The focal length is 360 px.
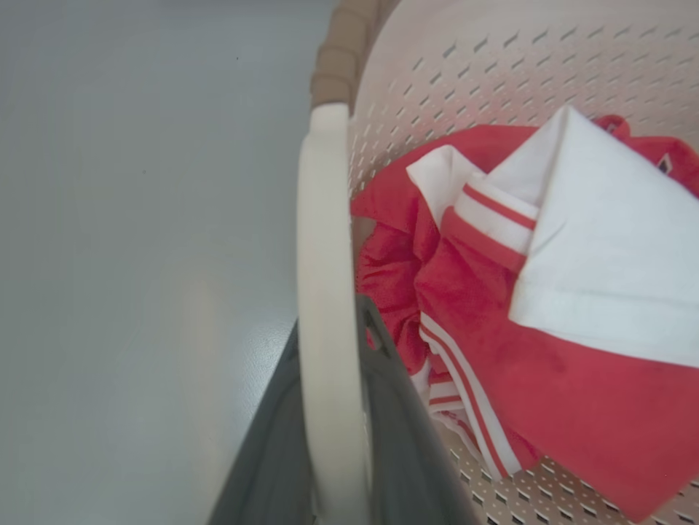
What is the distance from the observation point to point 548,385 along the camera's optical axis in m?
0.14

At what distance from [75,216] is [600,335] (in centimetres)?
28.2

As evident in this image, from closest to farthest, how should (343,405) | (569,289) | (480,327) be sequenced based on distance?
1. (343,405)
2. (569,289)
3. (480,327)

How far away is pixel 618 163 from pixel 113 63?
0.904 ft

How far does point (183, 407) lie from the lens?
22.4 cm

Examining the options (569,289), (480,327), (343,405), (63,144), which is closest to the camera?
(343,405)

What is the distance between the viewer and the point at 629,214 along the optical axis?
0.12 metres

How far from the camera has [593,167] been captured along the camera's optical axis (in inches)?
4.86

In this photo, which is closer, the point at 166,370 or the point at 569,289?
the point at 569,289

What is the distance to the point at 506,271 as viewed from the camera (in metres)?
0.14

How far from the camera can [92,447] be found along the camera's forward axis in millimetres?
219

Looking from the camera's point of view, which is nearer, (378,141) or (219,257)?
(378,141)

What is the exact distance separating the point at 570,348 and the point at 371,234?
10.4 cm

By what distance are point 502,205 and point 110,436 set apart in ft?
0.85

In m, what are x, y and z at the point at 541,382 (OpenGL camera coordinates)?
(0.076, -0.047, -0.141)

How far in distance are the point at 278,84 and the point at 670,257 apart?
0.22 metres

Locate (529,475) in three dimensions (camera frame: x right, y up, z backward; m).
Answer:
(0.095, -0.112, -0.187)

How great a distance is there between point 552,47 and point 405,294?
0.13 meters

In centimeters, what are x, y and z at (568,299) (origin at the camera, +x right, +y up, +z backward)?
(8.1, -1.4, -13.1)

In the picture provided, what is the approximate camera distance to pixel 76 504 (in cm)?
21.7

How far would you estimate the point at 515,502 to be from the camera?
18.0cm

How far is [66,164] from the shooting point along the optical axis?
213mm

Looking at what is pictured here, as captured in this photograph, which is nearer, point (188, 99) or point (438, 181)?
point (438, 181)
